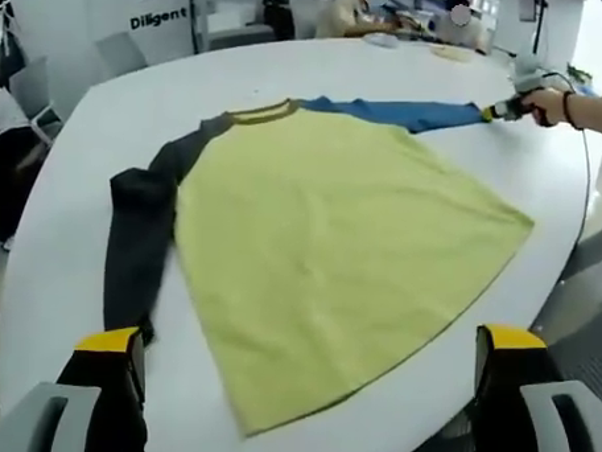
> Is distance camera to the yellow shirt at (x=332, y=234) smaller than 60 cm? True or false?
true
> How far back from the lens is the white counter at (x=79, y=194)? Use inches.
The white counter at (x=79, y=194) sits about 12.0 in away.
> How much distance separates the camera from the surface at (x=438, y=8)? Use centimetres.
266.0 cm from the camera.
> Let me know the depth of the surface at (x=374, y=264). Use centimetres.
Around 23.5 cm.
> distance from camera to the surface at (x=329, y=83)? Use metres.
Depth: 0.564 m.
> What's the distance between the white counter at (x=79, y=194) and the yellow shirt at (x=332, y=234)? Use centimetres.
Estimated: 34.9 cm.
